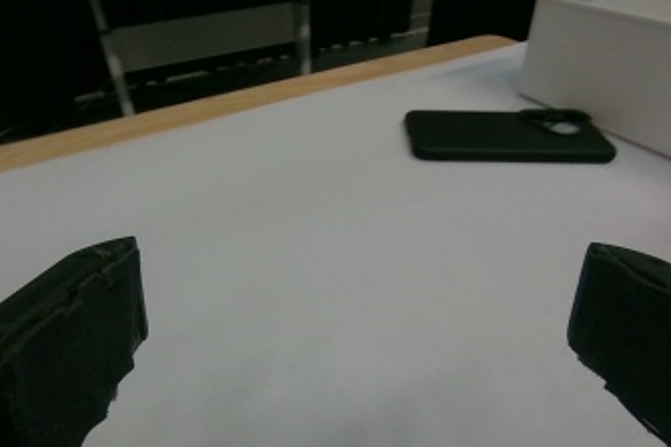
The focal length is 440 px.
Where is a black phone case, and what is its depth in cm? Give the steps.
Position in the image: (535, 135)
Edge pixels: (409, 135), (601, 135)
Span in the image = 601 − 409 = 192 px
Actual span ≈ 16.0 cm
Depth = focal length × actual span / span in the image = 440 × 16.0 / 192 = 36.7 cm
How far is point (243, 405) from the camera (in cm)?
19.3
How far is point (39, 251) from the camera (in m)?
0.270
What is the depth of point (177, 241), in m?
0.277
